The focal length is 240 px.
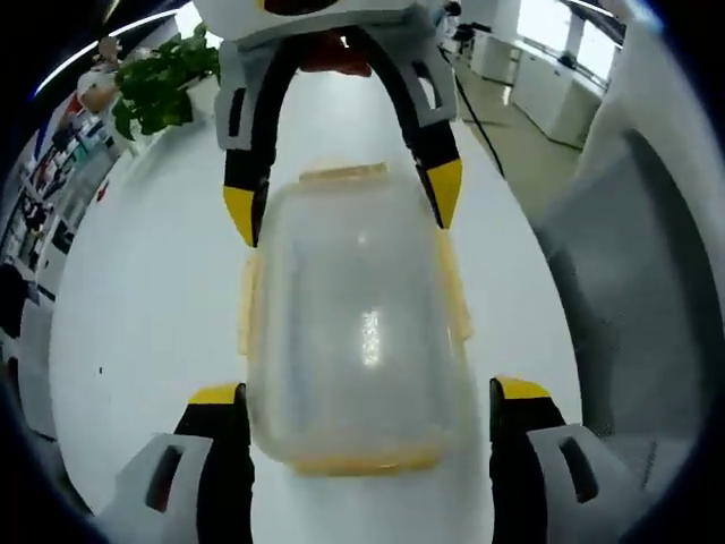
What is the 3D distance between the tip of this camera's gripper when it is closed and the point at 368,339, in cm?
4.1

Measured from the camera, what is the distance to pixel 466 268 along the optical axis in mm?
201

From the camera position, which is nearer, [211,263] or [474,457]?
[474,457]

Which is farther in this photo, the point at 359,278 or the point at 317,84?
the point at 317,84

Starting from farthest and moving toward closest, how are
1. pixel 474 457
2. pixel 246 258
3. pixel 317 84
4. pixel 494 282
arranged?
1. pixel 317 84
2. pixel 246 258
3. pixel 494 282
4. pixel 474 457

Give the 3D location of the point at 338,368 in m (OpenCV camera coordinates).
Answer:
(-0.021, 0.067, 0.158)

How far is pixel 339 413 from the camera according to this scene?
147mm

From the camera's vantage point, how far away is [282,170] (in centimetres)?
27.2

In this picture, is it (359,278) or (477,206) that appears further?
(477,206)

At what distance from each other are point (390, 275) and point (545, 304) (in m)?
0.152

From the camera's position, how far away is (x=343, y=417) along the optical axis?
0.145 m

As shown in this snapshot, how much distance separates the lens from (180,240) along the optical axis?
0.236 metres

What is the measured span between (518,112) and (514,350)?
2.956 meters

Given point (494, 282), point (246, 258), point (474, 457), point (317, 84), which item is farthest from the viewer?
point (317, 84)

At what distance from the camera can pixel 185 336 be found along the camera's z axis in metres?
0.183

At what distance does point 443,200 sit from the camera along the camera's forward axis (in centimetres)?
13.4

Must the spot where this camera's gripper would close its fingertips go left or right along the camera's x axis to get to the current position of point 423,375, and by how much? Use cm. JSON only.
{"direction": "right", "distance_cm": 4.1}

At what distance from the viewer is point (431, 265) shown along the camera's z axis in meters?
0.189

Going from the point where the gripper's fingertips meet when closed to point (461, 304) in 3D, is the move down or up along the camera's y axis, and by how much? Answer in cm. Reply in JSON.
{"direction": "up", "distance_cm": 2.5}

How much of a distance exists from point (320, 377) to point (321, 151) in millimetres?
268

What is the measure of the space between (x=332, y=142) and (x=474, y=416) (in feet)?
1.135

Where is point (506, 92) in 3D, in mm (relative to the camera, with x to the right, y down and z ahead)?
(1865, -2430, 2136)

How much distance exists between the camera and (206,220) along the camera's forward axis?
0.805ft

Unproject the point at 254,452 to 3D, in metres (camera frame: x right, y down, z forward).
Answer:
(-0.092, 0.144, 0.137)

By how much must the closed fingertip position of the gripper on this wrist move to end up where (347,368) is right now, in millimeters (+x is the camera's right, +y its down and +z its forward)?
(-12, 16, 33)

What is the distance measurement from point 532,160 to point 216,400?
2.217m

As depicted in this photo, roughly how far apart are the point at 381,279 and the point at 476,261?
92 millimetres
